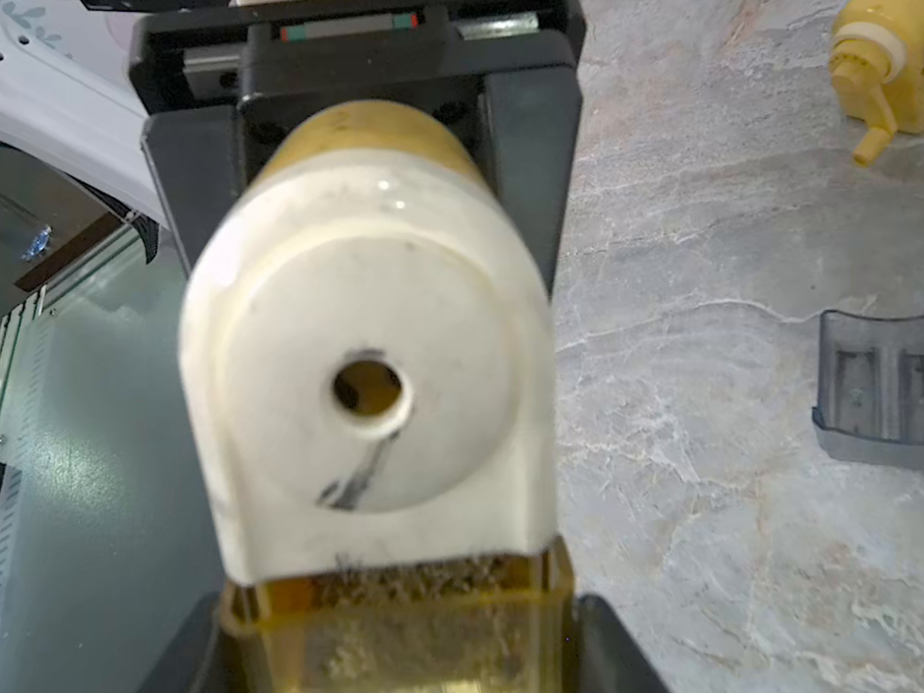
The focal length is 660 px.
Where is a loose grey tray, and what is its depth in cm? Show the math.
Position in the image: (893, 391)
Edge pixels: (892, 464), (895, 319)
Apparent size = √((895 - 892)² + (464 - 319)²) = 145 px
Actual size ≈ 6.9 cm
Distance from the camera = focal length × actual size / apparent size = 660 × 6.9 / 145 = 31.4 cm
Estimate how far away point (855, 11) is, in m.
0.340
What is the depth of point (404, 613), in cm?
8.4
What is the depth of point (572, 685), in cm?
7.4
